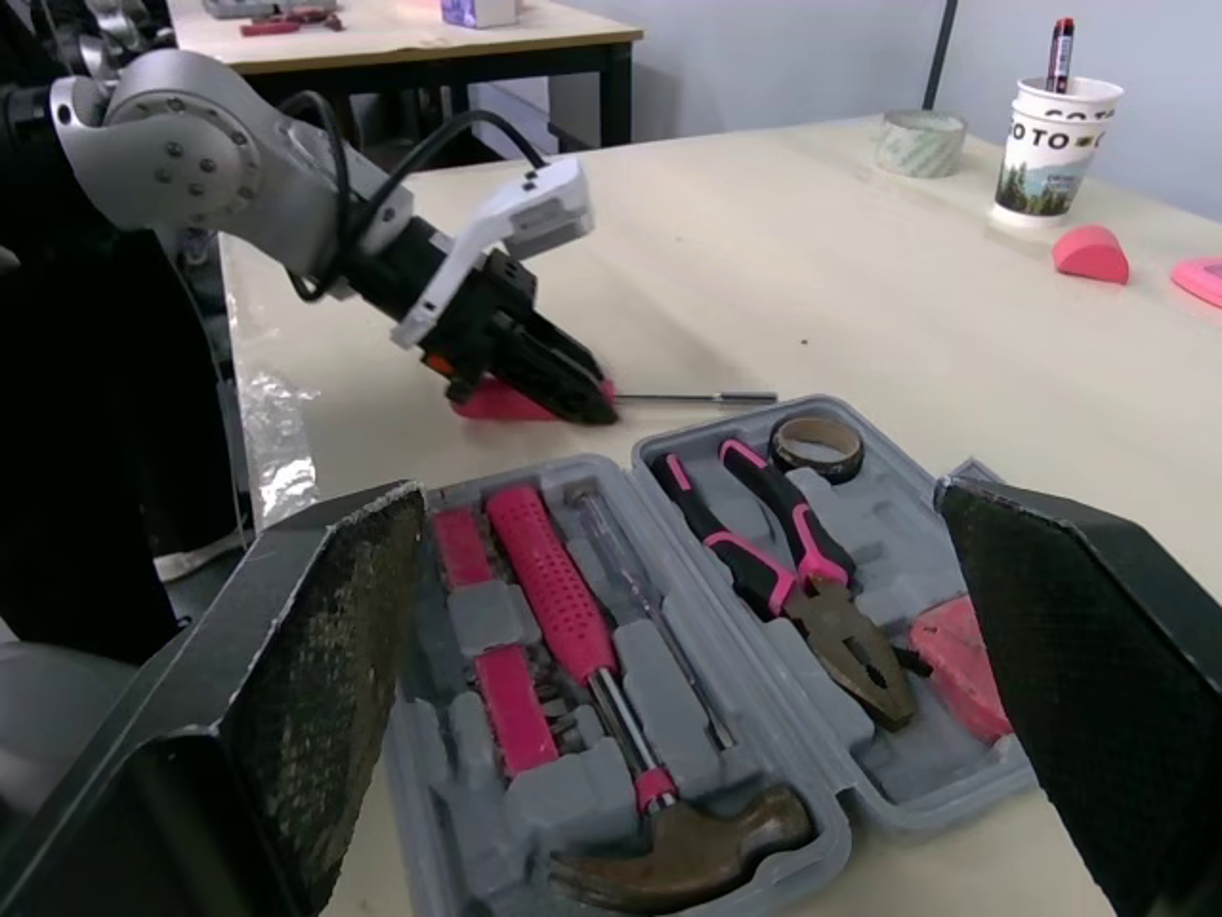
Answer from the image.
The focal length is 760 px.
Question: Should a centred tool travel away from or towards the right side of the frame to grab the tape roll?
Answer: towards

Question: If one arm comes in from the left edge of the photo and another from the right, which arm is farther from the tape roll, left or right?
Answer: left

